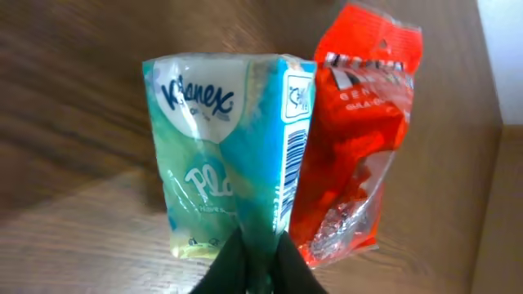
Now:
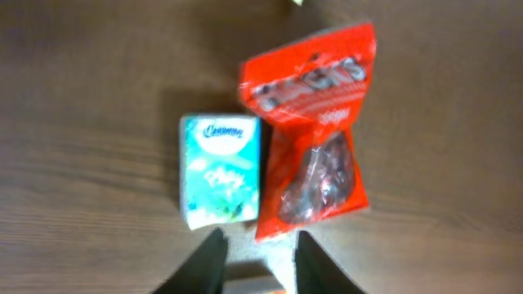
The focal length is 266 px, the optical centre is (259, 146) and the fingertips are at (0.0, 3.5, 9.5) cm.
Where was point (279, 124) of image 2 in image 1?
[342, 111]
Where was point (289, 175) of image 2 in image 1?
[333, 187]
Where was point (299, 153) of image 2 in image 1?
[348, 159]
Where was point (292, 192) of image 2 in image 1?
[336, 211]
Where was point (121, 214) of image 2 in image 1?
[54, 218]
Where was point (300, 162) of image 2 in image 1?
[350, 172]
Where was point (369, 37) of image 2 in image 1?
[418, 50]
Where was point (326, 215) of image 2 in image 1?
[353, 247]
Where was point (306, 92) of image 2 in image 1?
[381, 80]
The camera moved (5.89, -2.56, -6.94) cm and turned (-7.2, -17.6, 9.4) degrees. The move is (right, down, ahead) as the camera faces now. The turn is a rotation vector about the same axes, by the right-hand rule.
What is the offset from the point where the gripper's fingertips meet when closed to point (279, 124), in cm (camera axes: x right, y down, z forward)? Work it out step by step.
Match in image 1: (342, 111)
Lens distortion: small
Without the rotation = (342, 111) rotated by (7.2, 17.6, -9.4) degrees = (437, 44)
Parallax in x = 437 - 279 = 158 px
Pixels from centre = 437 - 259 = 178 px
Depth = (focal length * move right - pixels from centre * move ahead) / parallax = (266 * 5.89 - 178 * (-6.94)) / 158 = (1566.74 - (-1235.32)) / 158 = 2802.06 / 158 = 17.7 cm
Right of the camera = (x - centre x) * depth / focal length = (279 - 259) * 17.7 / 266 = 1.3 cm
Down from the camera = (y - centre y) * depth / focal length = (124 - 146) * 17.7 / 266 = -1.5 cm
Offset = (right, down, depth) - fingertips = (1.3, -1.5, 17.7) - (0.0, 3.5, 9.5) = (1.3, -5.0, 8.2) cm
Between the fingers? no
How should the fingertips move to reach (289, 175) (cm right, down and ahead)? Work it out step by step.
Match in image 1: (333, 187)
Lens distortion: small
Without the rotation = (333, 187) rotated by (7.2, 17.6, -9.4) degrees = (435, 135)
Parallax in x = 435 - 289 = 146 px
Pixels from centre = 435 - 259 = 176 px
Depth = (focal length * move right - pixels from centre * move ahead) / parallax = (266 * 5.89 - 176 * (-6.94)) / 146 = (1566.74 - (-1221.44)) / 146 = 2788.18 / 146 = 19.1 cm
Right of the camera = (x - centre x) * depth / focal length = (289 - 259) * 19.1 / 266 = 2.2 cm
Down from the camera = (y - centre y) * depth / focal length = (175 - 146) * 19.1 / 266 = 2.1 cm
Offset = (right, down, depth) - fingertips = (2.2, 2.1, 19.1) - (0.0, 3.5, 9.5) = (2.2, -1.4, 9.6) cm
Between the fingers? no
